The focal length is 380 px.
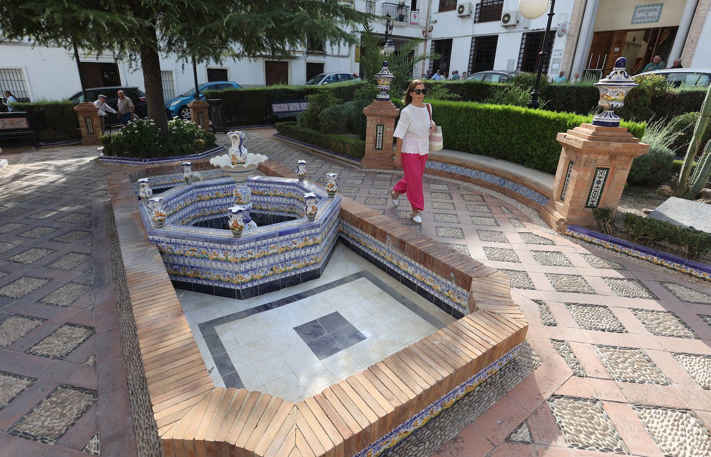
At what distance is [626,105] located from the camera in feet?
28.1

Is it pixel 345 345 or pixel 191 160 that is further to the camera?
pixel 191 160

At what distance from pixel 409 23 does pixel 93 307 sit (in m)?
25.8

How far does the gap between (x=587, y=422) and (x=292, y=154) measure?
28.6 ft

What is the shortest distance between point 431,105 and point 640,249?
5.53 meters

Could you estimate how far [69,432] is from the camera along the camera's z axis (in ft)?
7.70

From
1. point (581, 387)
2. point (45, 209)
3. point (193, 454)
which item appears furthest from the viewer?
point (45, 209)

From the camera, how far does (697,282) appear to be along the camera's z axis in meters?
4.08

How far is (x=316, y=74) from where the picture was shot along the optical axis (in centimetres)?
2442

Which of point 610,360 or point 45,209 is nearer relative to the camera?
point 610,360

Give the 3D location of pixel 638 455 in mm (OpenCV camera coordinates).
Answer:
(1633, 1308, 2195)

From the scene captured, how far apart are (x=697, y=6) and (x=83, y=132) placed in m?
20.7

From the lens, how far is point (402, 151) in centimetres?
520

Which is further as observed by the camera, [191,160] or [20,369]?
[191,160]

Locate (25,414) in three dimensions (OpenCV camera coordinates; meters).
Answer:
(-2.14, 1.21, 2.47)

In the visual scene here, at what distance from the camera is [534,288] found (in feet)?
12.8

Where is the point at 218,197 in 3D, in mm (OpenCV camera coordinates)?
(-1924, -440, 5355)

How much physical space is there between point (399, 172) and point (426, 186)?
1.08 metres

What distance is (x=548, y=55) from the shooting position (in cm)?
1822

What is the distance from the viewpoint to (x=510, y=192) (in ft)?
22.4

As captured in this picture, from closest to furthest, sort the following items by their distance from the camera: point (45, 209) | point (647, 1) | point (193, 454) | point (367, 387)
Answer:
point (193, 454) → point (367, 387) → point (45, 209) → point (647, 1)

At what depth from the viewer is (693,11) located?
13812 mm

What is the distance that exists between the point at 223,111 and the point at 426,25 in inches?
682
